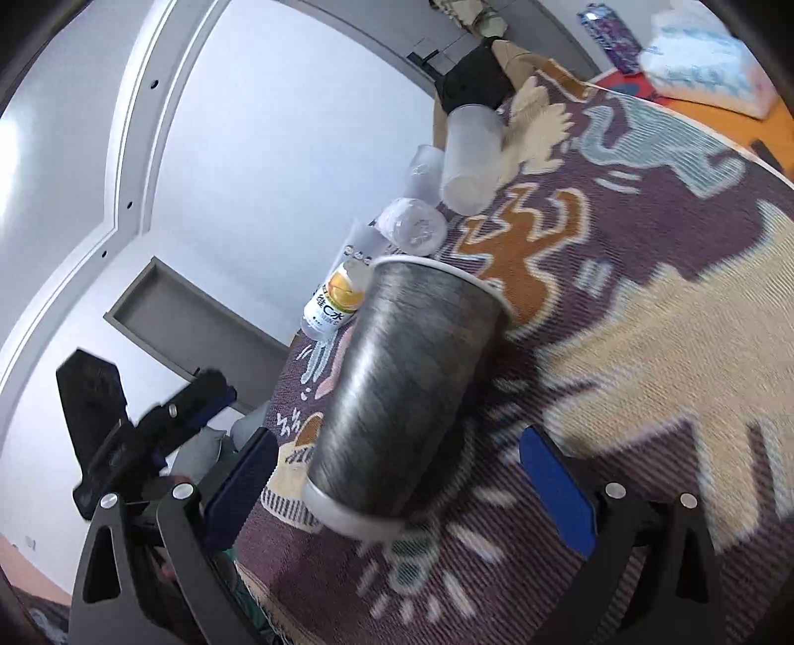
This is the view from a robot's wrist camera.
When painting this scene from back to front, would the dark grey paper cup at (428, 325) be painted before the frosted cup at (470, 177)?
A. yes B. no
Answer: B.
If depth keying removed only the more distant of the dark grey paper cup at (428, 325) and the frosted cup at (470, 177), would the frosted cup at (470, 177) stay in the picture?
A. no B. yes
Answer: A.
Turn the image upside down: which of the dark grey paper cup at (428, 325) or the frosted cup at (470, 177) would now appear lower?
A. the frosted cup B. the dark grey paper cup
Answer: A.
